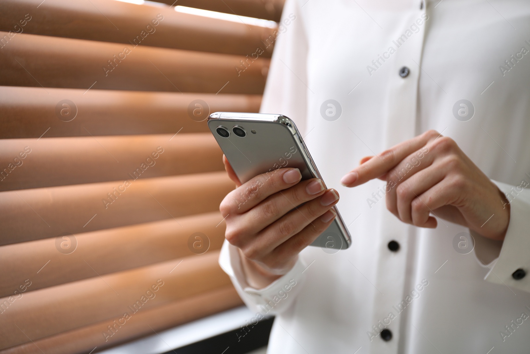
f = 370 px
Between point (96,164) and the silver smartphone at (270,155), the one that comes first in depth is the silver smartphone at (270,155).
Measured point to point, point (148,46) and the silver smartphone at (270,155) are 23.0cm apart.
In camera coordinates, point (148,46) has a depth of 42.6cm.
